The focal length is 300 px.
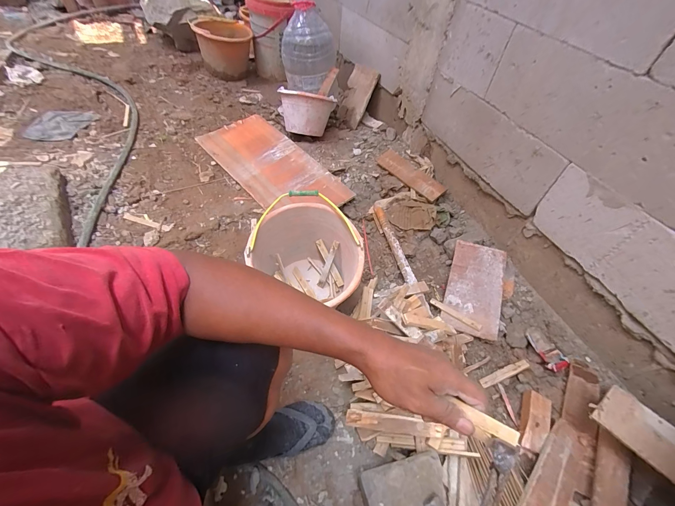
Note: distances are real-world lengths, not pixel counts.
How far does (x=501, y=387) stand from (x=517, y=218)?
533 millimetres

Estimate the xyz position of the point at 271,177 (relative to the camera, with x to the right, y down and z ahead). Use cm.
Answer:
(-26.6, -30.2, 119.9)

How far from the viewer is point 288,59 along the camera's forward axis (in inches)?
57.27

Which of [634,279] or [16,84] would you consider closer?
[634,279]

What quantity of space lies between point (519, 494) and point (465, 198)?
0.913m

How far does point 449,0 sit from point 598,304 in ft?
3.427

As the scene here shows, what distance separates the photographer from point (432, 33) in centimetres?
108.4

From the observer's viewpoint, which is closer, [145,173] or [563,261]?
[563,261]

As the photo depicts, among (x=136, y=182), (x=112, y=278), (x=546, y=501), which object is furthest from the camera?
(x=136, y=182)

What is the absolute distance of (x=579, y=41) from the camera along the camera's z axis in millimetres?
691

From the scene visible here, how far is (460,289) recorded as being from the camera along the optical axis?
0.967m

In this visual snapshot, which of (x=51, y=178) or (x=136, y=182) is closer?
(x=51, y=178)

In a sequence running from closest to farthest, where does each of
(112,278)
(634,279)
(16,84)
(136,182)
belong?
(112,278) < (634,279) < (136,182) < (16,84)

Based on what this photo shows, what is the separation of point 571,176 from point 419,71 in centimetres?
74.4

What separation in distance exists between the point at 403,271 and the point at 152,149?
3.907 ft

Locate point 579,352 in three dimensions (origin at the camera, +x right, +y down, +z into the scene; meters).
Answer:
(0.711, 0.292, 0.880)

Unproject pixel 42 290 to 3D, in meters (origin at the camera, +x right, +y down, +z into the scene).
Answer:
(-0.204, 0.026, 0.207)

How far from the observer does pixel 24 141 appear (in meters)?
1.230

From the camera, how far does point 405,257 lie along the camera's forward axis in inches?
40.17

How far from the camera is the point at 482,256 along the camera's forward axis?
3.337 feet

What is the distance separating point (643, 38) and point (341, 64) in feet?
4.791

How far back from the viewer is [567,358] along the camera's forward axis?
870 mm

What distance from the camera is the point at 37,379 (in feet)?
0.643
